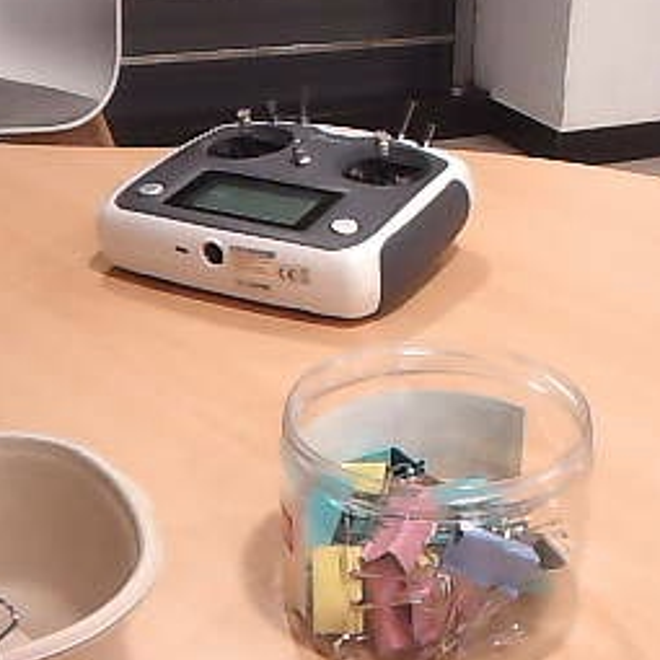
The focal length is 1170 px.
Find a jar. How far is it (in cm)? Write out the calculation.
Location: (379, 586)
Edge pixels: (286, 515), (586, 515)
Span in the image = 586 − 286 = 300 px
True span ≈ 9.0 cm
Distance from the camera = focal length × true span ÷ span in the image = 1170 × 9.0 ÷ 300 = 35.1 cm
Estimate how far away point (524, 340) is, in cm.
56.6
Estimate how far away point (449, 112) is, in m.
3.69
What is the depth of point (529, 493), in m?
0.34
